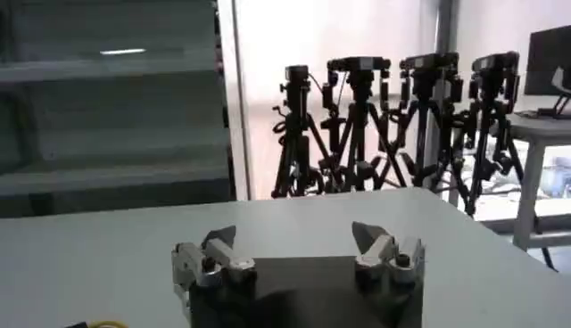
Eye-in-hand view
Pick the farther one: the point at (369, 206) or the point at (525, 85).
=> The point at (525, 85)
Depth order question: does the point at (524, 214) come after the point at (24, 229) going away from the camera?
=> Yes
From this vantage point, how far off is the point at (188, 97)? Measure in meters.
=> Roughly 1.3 metres
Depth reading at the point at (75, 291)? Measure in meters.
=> Roughly 0.3 metres
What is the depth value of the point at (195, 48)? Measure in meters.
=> Roughly 1.3 metres
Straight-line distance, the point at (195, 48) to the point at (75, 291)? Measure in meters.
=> Roughly 1.2 metres
